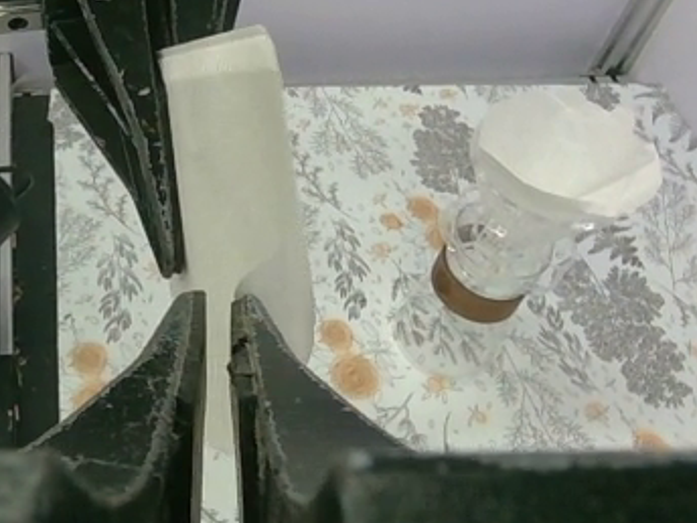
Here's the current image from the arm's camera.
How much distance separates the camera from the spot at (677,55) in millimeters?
~954 mm
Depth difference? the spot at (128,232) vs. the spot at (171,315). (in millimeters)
~548 mm
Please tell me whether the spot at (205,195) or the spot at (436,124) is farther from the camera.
The spot at (436,124)
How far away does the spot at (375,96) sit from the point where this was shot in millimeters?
~865 mm
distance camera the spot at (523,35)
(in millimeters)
~970 mm
